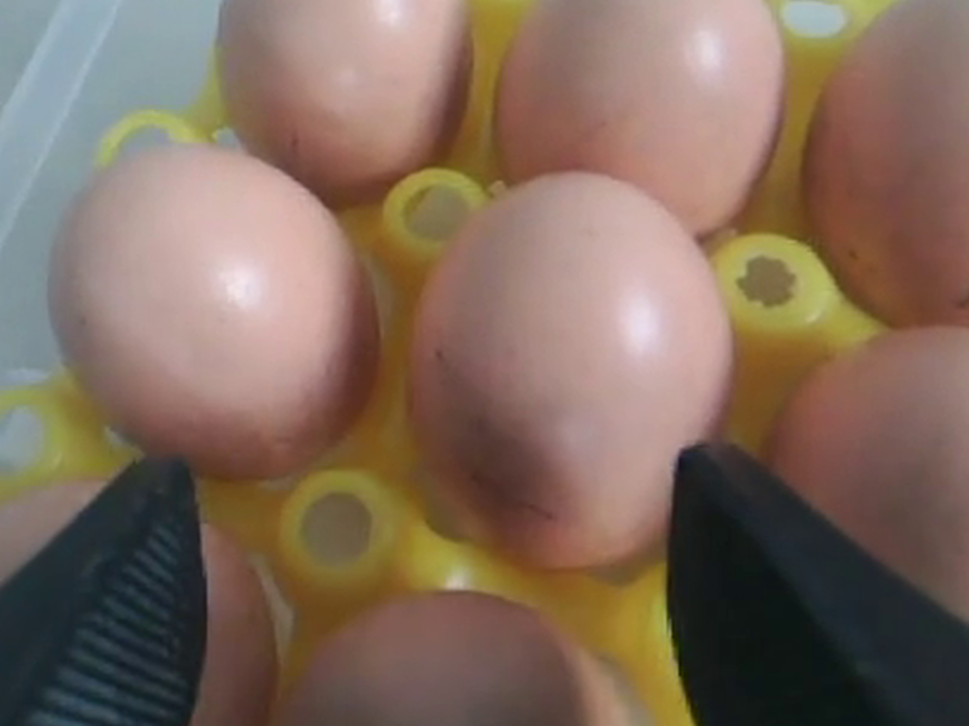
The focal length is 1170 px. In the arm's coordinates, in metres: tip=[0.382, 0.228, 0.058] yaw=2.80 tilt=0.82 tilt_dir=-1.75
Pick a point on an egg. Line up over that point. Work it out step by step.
Egg: pixel (460, 720)
Spot straight below the gripper: (458, 572)
Offset right in the image ≈ 0.003 m
Offset up in the image ≈ -0.017 m
Image right, in the arm's axes = (cos(yaw), sin(yaw)) = (cos(2.80), sin(2.80)) = (-0.942, 0.335)
Image up, in the arm's axes = (-sin(yaw), cos(yaw)) = (-0.335, -0.942)
Move = offset right · image right + offset up · image up = 0.003 · (-0.942, 0.335) + (-0.017) · (-0.335, -0.942) = (0.003, 0.017) m
Target = tip + move = (0.382, 0.228) + (0.003, 0.017) = (0.385, 0.245) m
Length of the move = √(0.003² + 0.017²) = 0.017 m
Lined up before moving (within 0.02 m)? 0.017 < 0.02, so yes
